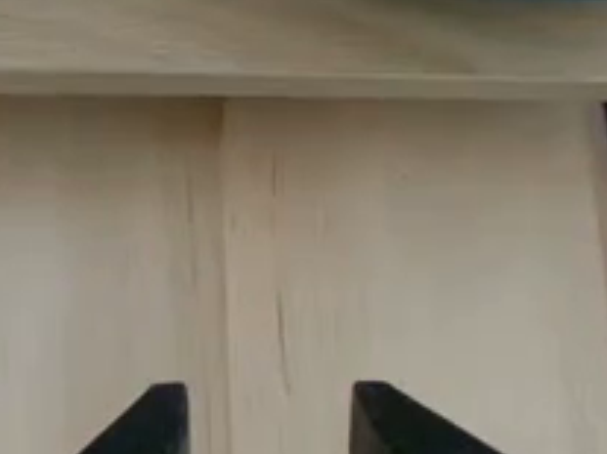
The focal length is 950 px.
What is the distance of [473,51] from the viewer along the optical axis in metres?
0.237

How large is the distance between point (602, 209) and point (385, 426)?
0.204m

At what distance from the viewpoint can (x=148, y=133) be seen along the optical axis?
24.5 cm

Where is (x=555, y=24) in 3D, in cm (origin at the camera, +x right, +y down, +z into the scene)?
(6.1, -5.0, 24.7)

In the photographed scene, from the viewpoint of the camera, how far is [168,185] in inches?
9.57

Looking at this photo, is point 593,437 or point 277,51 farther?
point 593,437

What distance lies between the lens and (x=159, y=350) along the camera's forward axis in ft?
0.754

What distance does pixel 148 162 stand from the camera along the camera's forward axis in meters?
0.243

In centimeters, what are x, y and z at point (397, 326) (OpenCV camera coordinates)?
(2.3, 2.6, 25.2)

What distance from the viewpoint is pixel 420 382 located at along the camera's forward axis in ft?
0.818

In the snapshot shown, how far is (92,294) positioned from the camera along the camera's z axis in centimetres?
22.9

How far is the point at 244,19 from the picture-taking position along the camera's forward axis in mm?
221

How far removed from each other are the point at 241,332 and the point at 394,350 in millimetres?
41

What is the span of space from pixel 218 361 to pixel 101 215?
0.047m

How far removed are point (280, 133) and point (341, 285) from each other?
0.044m

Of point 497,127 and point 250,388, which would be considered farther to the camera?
point 497,127

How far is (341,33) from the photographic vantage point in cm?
22.8

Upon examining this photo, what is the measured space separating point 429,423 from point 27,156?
16.4cm

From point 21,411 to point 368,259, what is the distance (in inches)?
3.82

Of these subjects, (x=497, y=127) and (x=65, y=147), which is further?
(x=497, y=127)

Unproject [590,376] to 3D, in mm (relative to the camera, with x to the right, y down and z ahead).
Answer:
(76, 40, 265)
